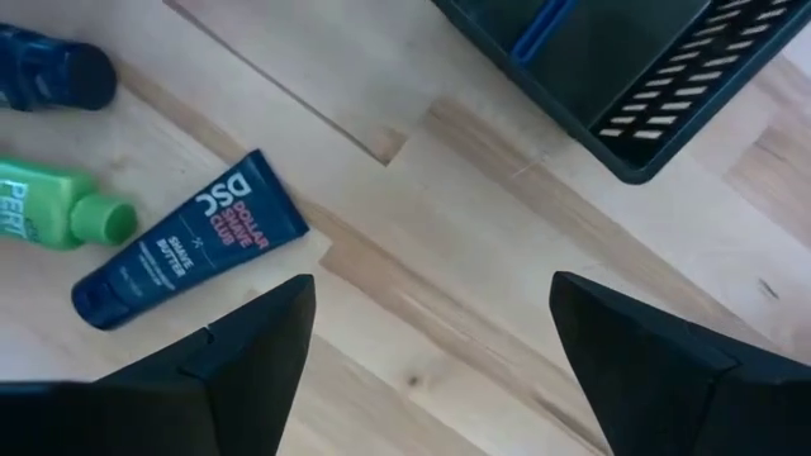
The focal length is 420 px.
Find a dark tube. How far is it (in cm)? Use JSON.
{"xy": [190, 241], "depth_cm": 18.7}
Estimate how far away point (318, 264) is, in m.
0.203
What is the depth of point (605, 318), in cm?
8.3
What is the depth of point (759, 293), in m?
0.196
